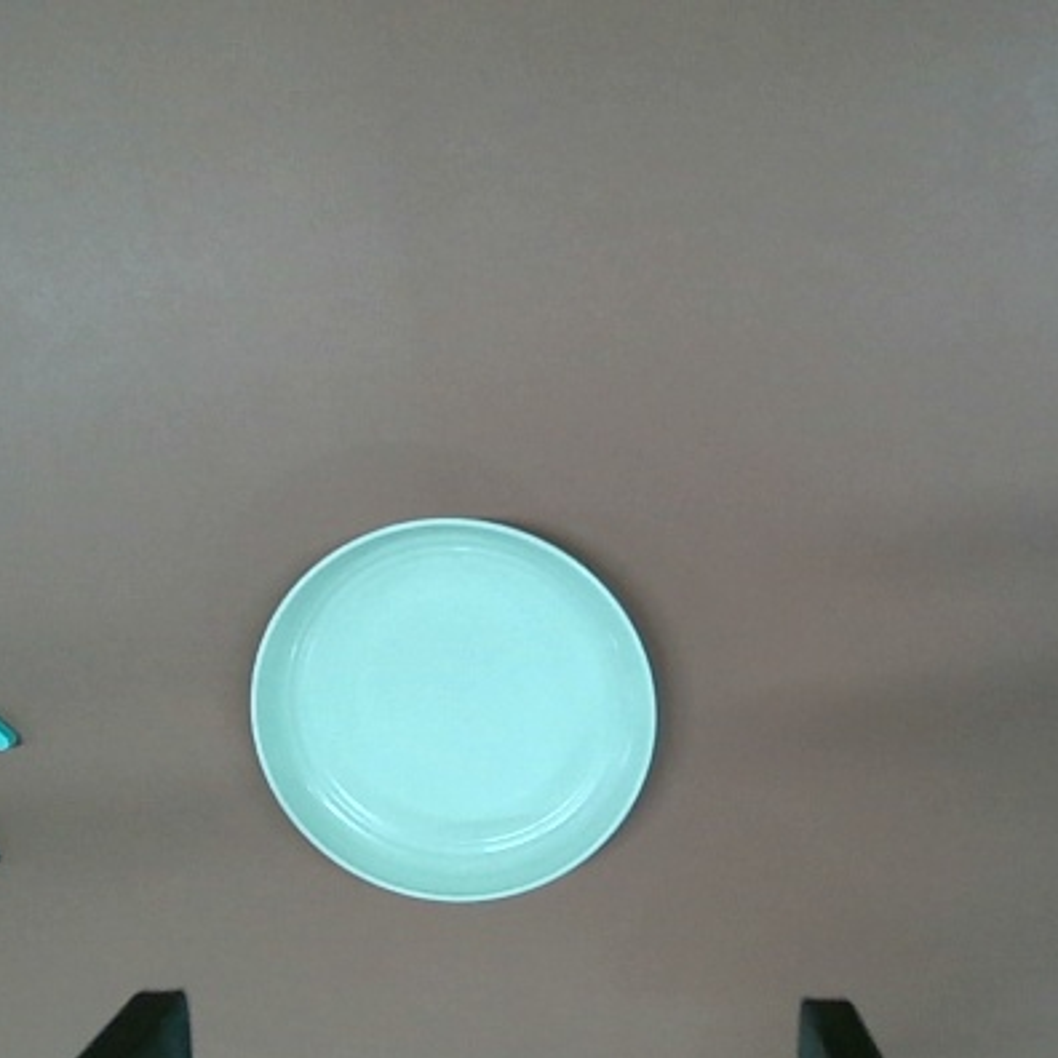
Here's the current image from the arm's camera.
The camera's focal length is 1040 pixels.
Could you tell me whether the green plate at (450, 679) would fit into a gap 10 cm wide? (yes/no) No.
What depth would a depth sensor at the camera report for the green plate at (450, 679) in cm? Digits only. 52.6
